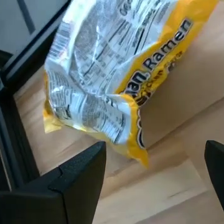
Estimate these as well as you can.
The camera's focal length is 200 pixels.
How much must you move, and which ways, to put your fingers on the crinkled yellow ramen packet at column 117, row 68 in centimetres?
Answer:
left 2.1 centimeters / up 4.1 centimeters / forward 1.8 centimeters
